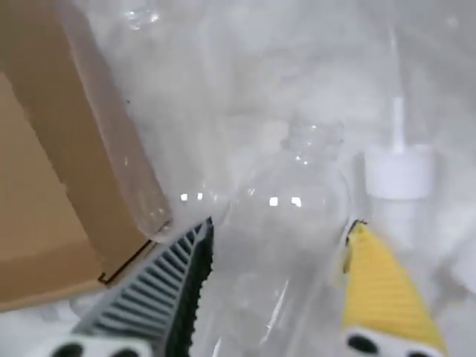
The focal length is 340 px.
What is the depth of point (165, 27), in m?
0.13
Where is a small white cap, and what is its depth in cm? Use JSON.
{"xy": [402, 175], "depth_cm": 11.1}
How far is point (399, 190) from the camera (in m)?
0.11
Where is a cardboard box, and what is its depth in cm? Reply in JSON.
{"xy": [79, 210], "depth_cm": 11.5}
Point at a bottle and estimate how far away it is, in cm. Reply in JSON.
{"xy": [288, 217], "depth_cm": 14.5}
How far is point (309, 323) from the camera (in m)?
0.16
